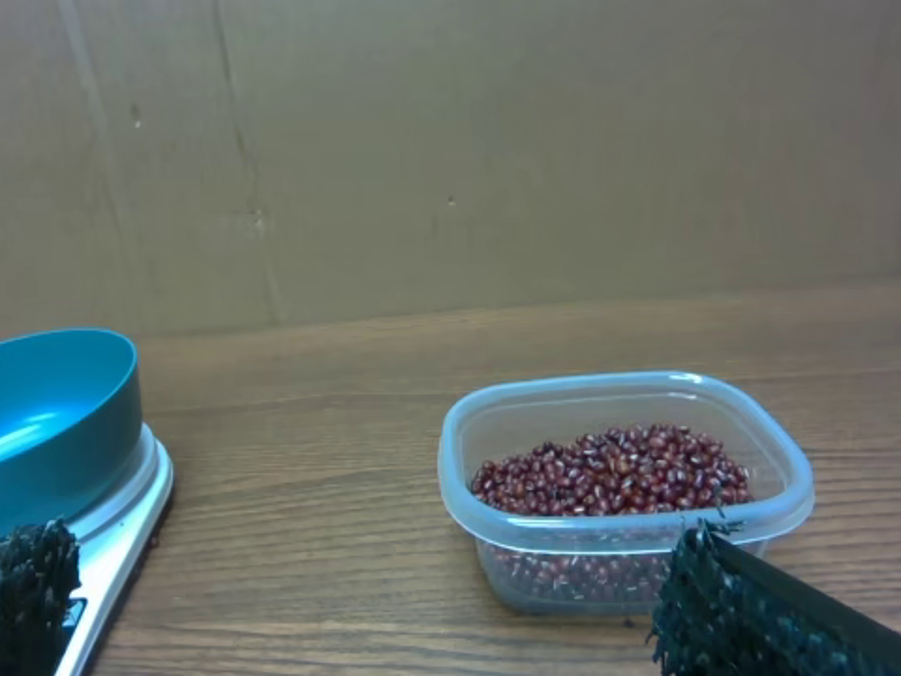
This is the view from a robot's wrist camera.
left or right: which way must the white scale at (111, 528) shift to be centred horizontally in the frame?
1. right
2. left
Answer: 1.
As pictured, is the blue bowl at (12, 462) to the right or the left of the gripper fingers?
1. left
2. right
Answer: 1.
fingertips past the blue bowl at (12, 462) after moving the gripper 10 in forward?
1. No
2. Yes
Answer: 2.
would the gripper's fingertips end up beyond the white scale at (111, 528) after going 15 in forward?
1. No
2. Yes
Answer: 2.
